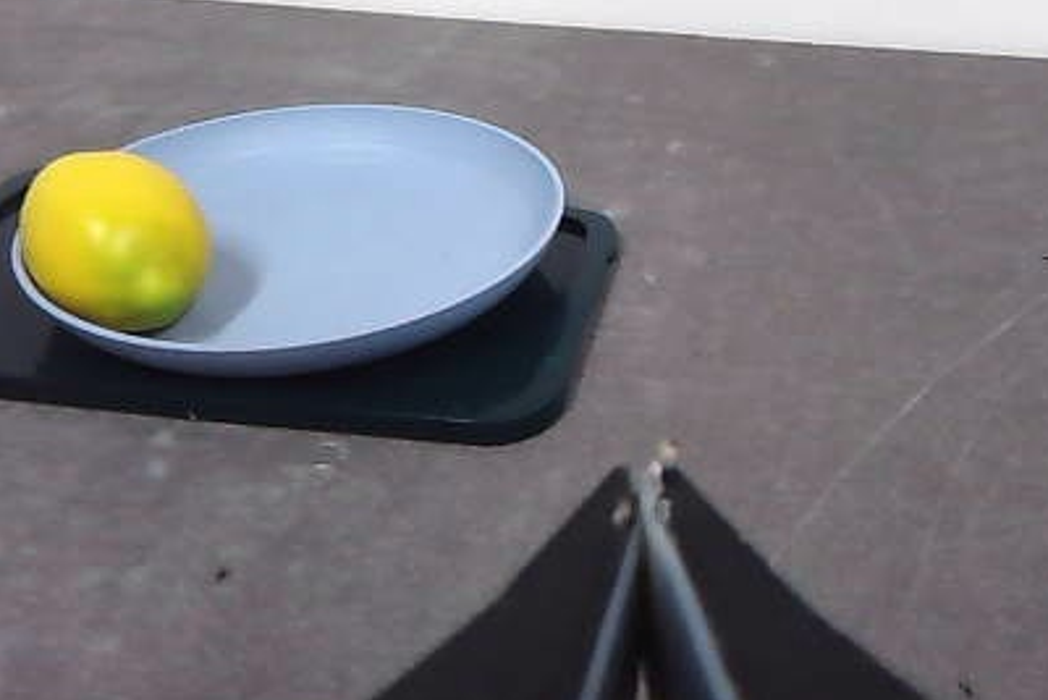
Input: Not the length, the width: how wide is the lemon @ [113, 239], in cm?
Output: About 6.4 centimetres, judging by the image.
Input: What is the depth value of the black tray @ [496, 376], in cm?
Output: 40.1 centimetres from the camera.
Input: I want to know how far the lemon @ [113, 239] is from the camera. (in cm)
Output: Somewhere near 39.0 centimetres.
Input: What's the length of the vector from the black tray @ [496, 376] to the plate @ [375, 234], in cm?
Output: Just about 11.0 centimetres.
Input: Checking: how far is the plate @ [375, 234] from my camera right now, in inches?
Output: 18.9 inches from the camera.
